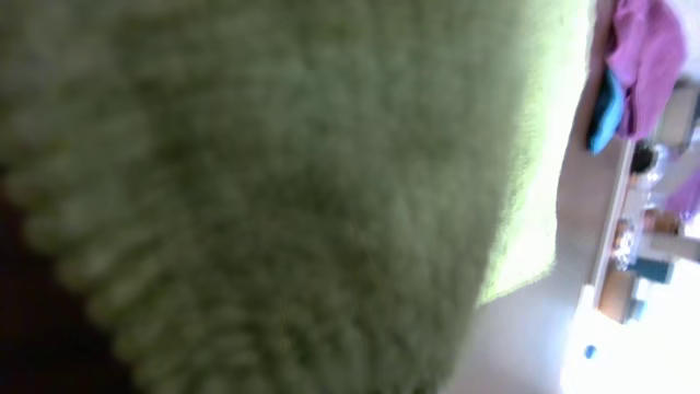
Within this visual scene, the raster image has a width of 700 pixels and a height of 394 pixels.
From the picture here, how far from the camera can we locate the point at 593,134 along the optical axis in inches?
14.79

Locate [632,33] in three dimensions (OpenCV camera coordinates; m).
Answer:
(0.295, -0.173, 0.370)

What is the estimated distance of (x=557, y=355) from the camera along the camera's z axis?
58.1 centimetres

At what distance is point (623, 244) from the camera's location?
103.1 cm

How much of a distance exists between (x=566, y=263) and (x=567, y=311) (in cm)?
17.8

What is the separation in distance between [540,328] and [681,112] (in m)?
0.995

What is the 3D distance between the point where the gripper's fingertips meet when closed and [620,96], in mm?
443

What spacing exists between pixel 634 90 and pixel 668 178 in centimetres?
90.5

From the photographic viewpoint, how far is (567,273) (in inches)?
19.16

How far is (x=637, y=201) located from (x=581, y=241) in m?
0.711

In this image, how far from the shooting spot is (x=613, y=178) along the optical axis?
764 mm

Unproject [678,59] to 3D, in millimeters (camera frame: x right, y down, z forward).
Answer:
(395, -167, 428)

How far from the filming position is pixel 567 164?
0.327m

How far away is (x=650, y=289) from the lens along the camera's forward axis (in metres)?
1.409

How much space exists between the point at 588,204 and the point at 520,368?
0.299 m

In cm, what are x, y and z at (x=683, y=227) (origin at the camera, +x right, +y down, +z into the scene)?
(135.7, 12.1, 144.6)

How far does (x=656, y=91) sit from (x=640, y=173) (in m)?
0.811

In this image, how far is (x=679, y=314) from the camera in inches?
53.63

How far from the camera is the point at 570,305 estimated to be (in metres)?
0.598
